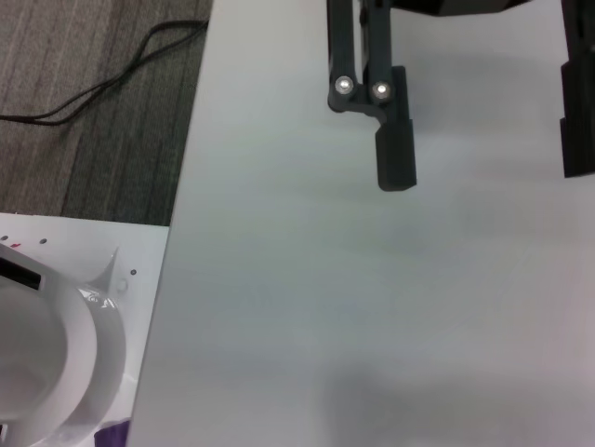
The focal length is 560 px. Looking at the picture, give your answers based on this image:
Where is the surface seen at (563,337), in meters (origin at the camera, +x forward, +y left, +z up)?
(0.213, -0.097, -0.042)

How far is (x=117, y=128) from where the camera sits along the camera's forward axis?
1.339 metres

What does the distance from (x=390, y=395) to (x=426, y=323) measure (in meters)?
0.030

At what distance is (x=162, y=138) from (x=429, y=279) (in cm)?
118.2

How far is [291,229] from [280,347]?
0.159ft

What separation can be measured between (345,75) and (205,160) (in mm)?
101

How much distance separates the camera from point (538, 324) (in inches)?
8.45

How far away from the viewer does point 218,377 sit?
8.58 inches

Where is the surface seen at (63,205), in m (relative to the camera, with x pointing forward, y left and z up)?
(1.293, 0.547, 0.045)

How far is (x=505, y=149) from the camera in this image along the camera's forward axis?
23.8 centimetres

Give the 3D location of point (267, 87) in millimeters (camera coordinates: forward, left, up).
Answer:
(258, 17, 63)

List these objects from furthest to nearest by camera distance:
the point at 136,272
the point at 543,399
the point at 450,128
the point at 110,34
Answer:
the point at 110,34 > the point at 136,272 > the point at 450,128 > the point at 543,399

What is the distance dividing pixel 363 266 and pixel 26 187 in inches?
50.58

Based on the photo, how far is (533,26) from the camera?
256 millimetres

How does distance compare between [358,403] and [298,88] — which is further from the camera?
[298,88]

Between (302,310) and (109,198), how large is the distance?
1.154 metres

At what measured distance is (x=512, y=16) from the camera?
0.259 m

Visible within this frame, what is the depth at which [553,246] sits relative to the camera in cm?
22.4

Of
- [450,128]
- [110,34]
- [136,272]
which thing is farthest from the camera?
[110,34]

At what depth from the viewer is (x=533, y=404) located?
206 millimetres

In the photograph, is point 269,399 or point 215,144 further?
point 215,144

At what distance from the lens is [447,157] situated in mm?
239

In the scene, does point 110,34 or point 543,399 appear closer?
point 543,399
